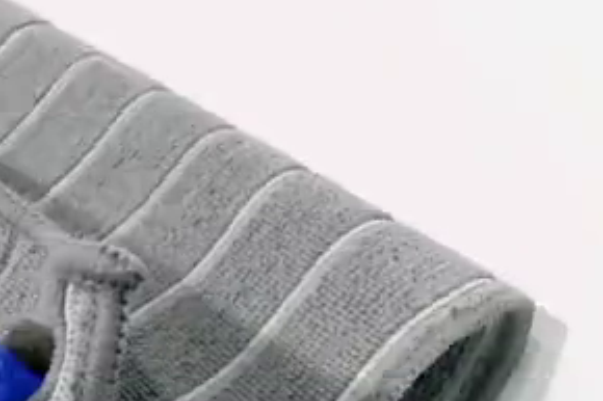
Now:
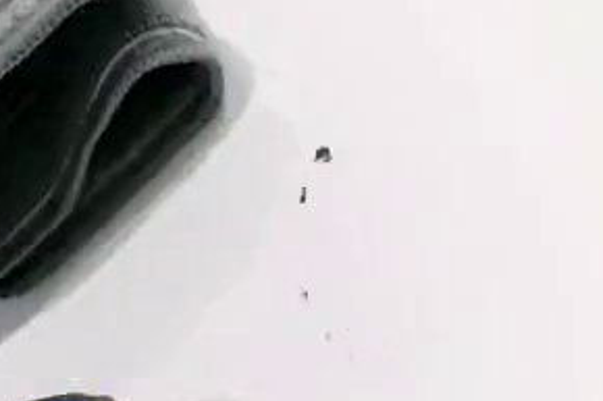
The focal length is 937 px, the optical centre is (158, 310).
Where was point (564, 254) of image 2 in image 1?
out of view
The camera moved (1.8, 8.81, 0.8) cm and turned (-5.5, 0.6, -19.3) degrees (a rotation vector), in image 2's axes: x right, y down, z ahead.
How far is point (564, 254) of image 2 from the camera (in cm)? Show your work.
Same point in image 1: out of view, so can't triangulate
Depth ≈ 15.5 cm
